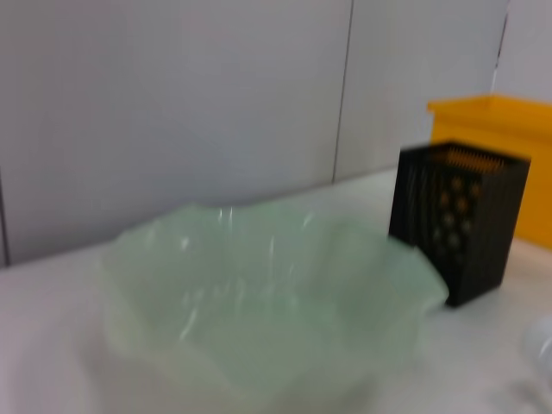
Operator: For this image, determine the depth of pixel (13, 41). Report lengths in millimetres. Digits only.
Robot: 395
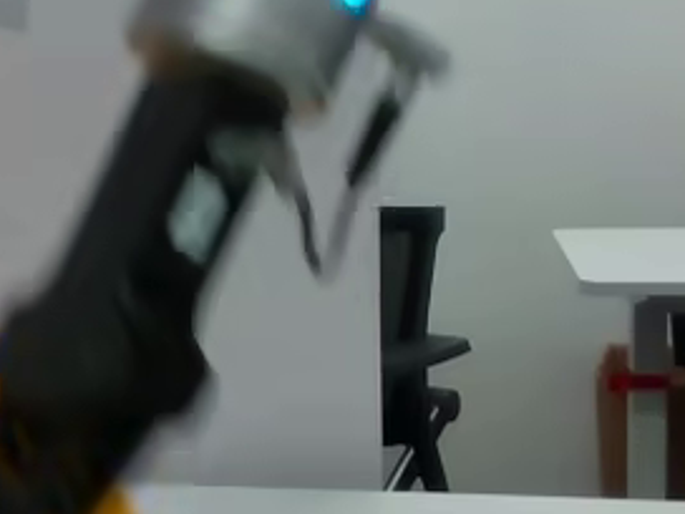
Operator: For this image, determine the depth of pixel (676, 74). Report lengths in millimetres. Digits only.
Robot: 2655
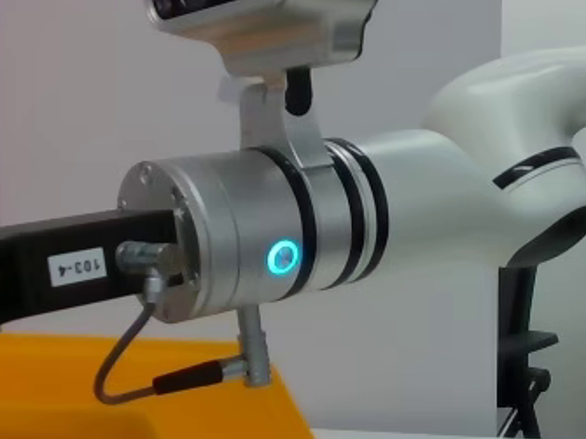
Operator: For this image, determine the depth of pixel (392, 277). Report lengths in millimetres. Digits only.
Robot: 807
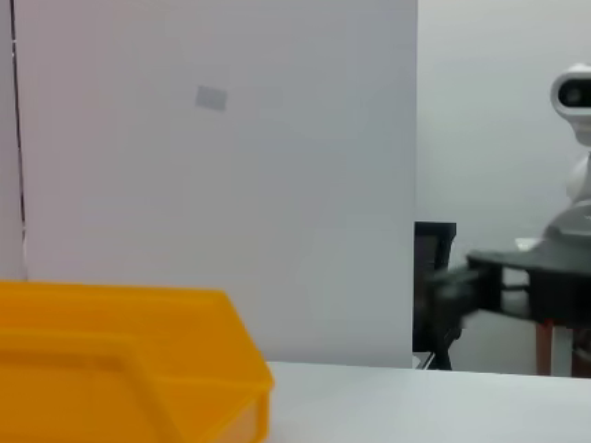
Operator: For this image, determine the depth of pixel (341, 152). Report lengths in millimetres. Digits only.
Robot: 808
